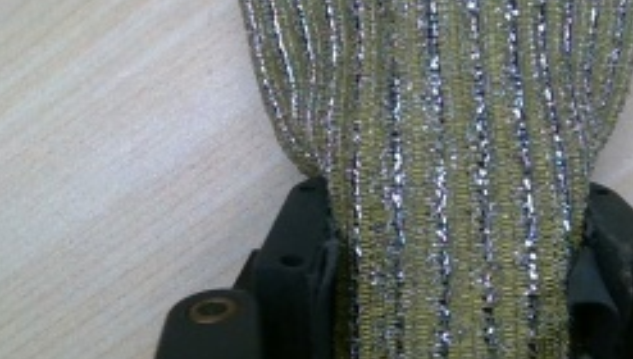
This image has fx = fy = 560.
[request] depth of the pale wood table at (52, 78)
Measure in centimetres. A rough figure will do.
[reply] 14
